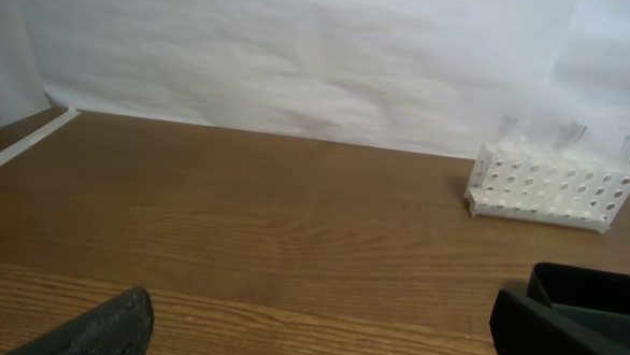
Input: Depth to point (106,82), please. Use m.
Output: 0.645 meters, roughly.
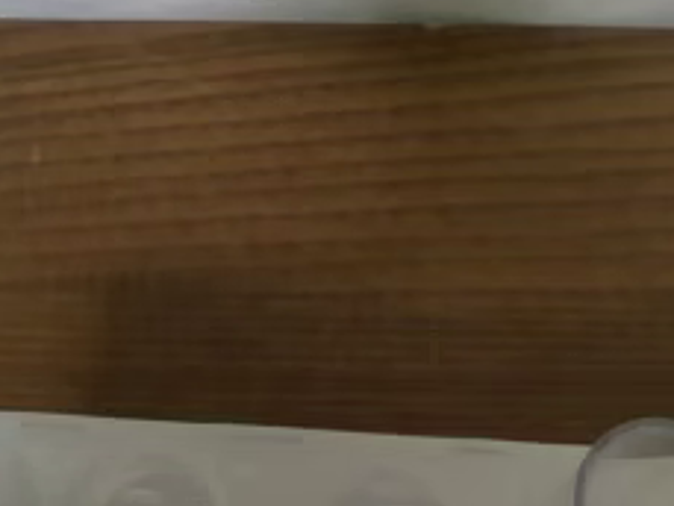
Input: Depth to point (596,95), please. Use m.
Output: 0.262 meters, roughly.
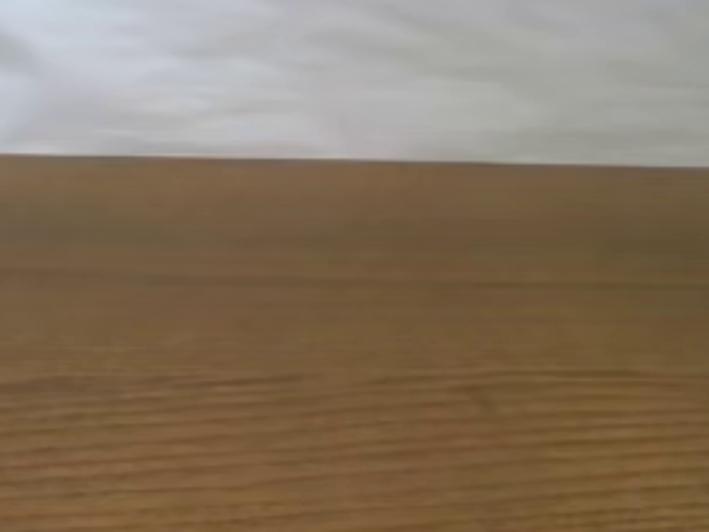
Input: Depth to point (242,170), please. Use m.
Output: 0.607 meters, roughly.
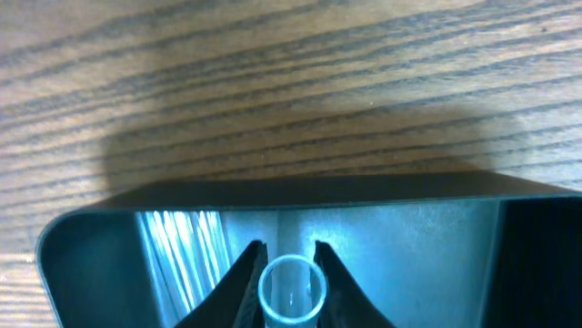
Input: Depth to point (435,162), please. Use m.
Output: 0.128 meters, roughly.
